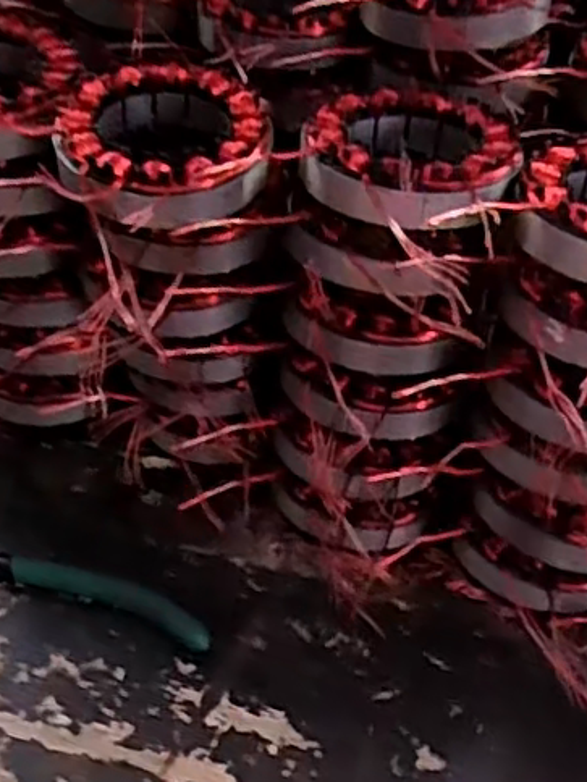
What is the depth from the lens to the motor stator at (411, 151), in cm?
37.6
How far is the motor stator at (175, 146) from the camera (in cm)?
38.0
